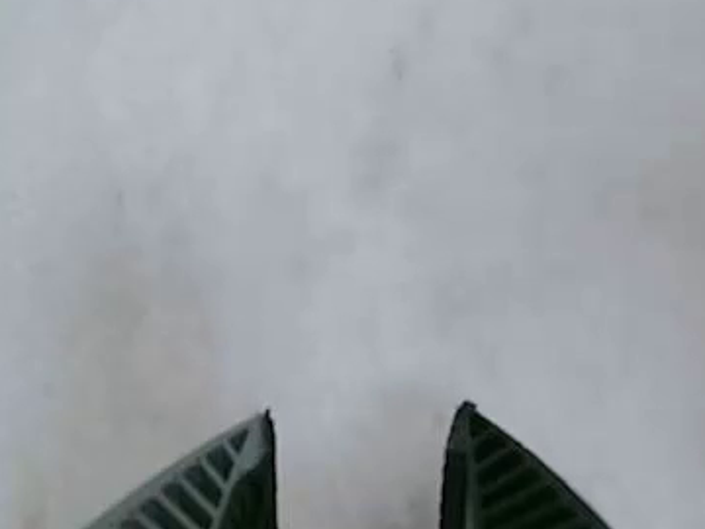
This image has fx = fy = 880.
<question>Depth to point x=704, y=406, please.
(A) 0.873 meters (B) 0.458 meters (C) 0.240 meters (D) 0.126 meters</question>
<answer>(D)</answer>
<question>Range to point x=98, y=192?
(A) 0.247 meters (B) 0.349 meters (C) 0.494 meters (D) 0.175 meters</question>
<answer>(D)</answer>
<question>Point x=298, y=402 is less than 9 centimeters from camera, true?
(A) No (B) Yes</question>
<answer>(A)</answer>
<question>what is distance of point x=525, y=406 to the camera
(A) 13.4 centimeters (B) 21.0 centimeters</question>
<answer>(A)</answer>
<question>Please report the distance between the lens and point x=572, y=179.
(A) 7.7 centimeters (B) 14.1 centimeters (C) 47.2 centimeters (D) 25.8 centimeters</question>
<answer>(B)</answer>
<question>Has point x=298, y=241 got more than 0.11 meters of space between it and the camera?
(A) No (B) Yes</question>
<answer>(B)</answer>
